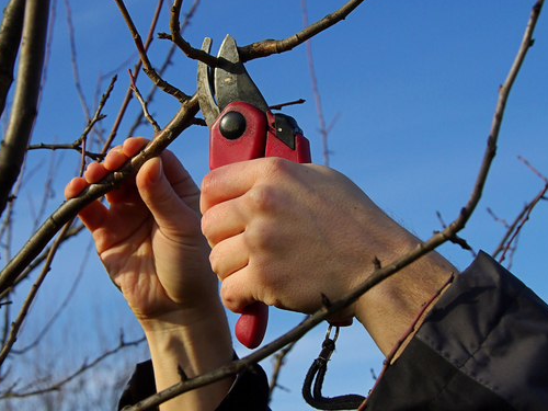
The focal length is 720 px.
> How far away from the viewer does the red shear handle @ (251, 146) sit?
Approximately 437 mm
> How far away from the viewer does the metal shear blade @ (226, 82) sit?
Approximately 459 mm
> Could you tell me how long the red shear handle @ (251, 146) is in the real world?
Approximately 149 mm
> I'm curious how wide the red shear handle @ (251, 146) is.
Approximately 62 mm
